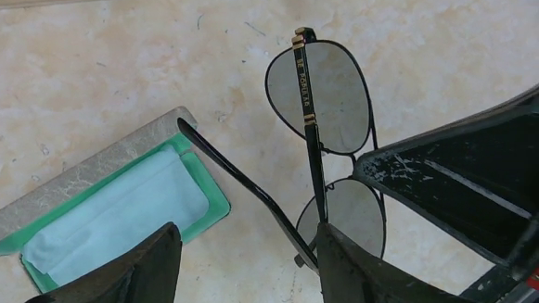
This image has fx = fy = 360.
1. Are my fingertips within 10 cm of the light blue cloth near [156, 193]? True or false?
False.
